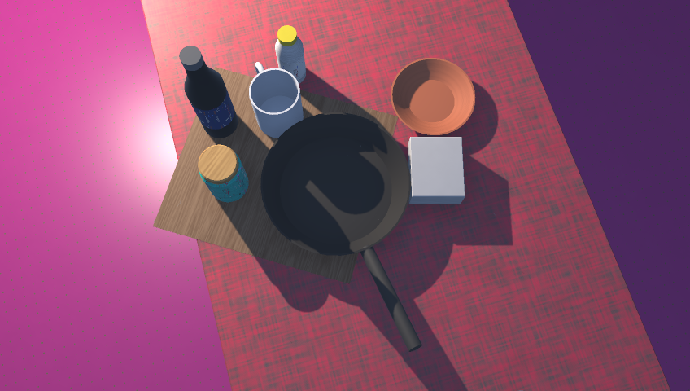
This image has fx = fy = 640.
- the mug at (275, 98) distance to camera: 110.8 cm.
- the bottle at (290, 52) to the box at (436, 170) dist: 29.9 cm.
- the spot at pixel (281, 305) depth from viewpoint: 101.2 cm.
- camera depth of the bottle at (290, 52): 102.2 cm.
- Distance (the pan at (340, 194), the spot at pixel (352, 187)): 2.3 cm.
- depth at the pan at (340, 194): 106.0 cm.
